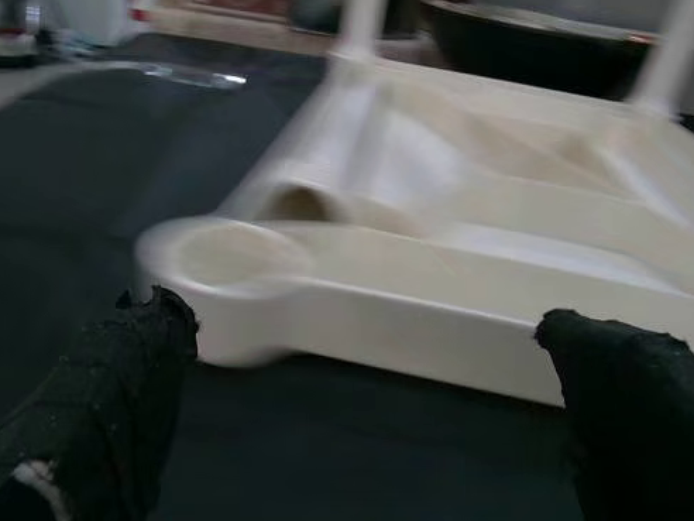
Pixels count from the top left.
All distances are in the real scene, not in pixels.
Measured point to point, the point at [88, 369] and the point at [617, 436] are 2.8 in apart.
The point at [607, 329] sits 3.5 in from the camera.
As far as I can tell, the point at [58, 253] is 10.2 in from the camera.
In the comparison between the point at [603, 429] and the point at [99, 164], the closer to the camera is the point at [603, 429].
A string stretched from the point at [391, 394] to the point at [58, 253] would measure 6.5 in.
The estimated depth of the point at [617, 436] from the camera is 3.2 in.
